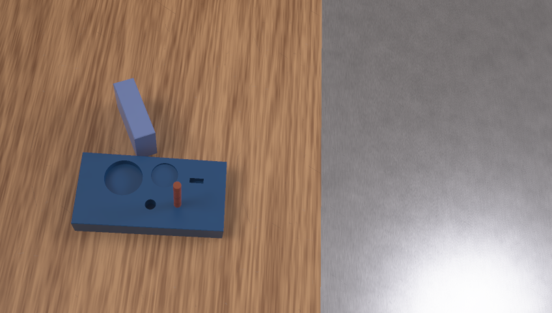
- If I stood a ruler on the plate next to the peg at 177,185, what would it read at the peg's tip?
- 5.2 centimeters
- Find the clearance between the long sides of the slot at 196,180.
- 0.5 centimeters
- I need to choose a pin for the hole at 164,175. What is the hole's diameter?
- 2.7 centimeters
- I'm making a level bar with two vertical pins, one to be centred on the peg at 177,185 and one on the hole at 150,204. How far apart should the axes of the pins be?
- 2.7 centimeters
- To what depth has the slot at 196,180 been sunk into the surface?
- 0.8 centimeters
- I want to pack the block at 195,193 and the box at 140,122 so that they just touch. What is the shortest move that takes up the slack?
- 0.6 centimeters
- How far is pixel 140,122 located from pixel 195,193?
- 9.2 centimeters
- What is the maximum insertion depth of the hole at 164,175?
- 0.3 centimeters
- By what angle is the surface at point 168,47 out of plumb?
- 90 degrees
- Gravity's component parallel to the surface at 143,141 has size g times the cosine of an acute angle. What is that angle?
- 0 degrees
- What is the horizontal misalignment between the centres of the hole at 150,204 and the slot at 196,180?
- 5.3 centimeters
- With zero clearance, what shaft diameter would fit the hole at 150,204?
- 1.1 centimeters
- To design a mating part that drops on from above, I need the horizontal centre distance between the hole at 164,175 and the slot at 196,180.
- 3.3 centimeters
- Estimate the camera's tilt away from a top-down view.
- 26 degrees
